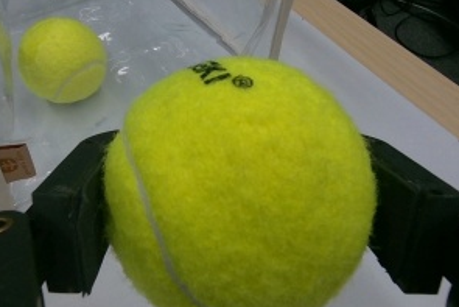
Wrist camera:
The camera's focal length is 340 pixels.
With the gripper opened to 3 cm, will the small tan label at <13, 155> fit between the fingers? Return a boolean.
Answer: True
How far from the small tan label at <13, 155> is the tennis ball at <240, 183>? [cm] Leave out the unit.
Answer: 18.2
